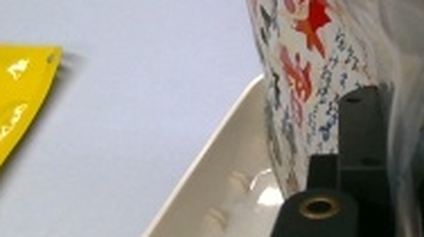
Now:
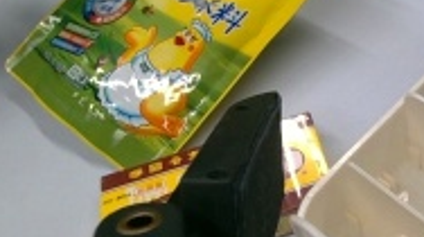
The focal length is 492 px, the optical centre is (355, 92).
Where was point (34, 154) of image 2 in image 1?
out of view
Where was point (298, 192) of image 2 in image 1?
out of view
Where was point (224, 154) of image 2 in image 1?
on the gripper
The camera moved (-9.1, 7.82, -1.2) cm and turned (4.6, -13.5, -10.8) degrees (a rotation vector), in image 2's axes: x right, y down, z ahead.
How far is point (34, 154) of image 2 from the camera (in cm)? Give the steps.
Same point in image 1: out of view, so can't triangulate
Estimated depth ≈ 30.9 cm
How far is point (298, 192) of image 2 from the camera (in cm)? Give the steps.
Same point in image 1: out of view, so can't triangulate
Estimated depth ≈ 24.9 cm
